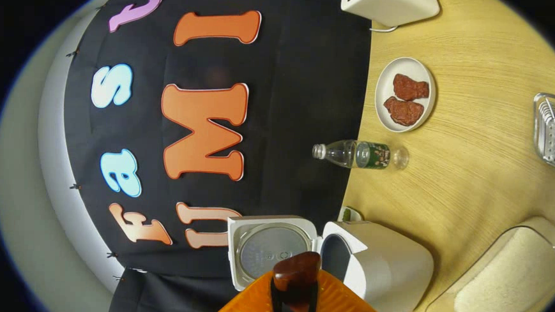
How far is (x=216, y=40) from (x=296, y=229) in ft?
2.312

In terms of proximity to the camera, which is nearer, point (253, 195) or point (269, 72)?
point (269, 72)

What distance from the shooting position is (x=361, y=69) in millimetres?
622

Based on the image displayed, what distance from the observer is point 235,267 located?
0.428m

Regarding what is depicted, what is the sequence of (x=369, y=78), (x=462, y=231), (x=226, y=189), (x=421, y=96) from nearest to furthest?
(x=462, y=231), (x=421, y=96), (x=369, y=78), (x=226, y=189)

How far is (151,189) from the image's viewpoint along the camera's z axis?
0.745 metres

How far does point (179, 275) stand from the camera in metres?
0.924

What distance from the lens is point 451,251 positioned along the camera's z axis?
22.5 centimetres

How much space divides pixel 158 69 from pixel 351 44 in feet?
2.213

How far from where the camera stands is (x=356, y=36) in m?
0.575

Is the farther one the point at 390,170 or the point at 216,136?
the point at 216,136

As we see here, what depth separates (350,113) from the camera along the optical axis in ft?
2.230

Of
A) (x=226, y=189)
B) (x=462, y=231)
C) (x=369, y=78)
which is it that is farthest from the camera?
(x=226, y=189)

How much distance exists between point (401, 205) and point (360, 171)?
0.822ft

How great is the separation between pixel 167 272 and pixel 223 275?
14.79 inches

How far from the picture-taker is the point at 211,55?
0.587m

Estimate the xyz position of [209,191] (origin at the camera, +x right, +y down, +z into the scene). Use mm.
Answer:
(-265, 149, 761)

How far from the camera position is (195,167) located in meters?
0.718

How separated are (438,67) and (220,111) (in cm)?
62.6

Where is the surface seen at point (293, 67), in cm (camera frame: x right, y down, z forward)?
(4.6, -33.0, 61.8)

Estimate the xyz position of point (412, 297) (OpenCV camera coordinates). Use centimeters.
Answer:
(22.3, 26.0, 20.4)

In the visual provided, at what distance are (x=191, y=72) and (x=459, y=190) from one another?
0.796m

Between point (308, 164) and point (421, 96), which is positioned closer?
point (421, 96)
